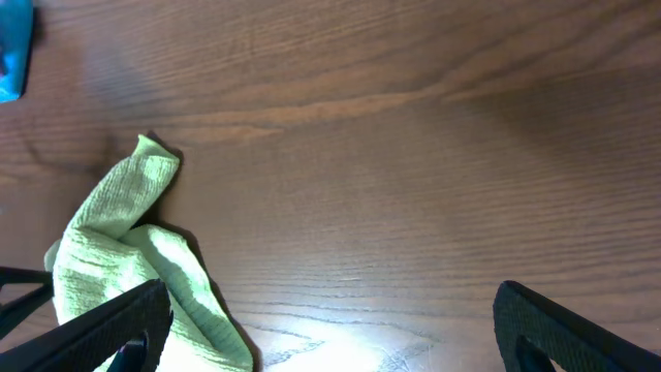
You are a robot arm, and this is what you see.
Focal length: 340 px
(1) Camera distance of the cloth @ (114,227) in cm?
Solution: 30.2
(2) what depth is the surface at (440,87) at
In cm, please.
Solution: 26.4
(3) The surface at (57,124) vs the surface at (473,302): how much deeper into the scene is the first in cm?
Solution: 17.2
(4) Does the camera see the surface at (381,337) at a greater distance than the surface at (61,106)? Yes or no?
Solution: no
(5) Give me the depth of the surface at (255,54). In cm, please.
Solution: 32.6
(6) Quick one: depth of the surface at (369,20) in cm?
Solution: 29.1
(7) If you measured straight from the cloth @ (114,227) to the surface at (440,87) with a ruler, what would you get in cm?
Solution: 30.8
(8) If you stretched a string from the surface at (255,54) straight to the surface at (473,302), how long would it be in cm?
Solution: 28.7
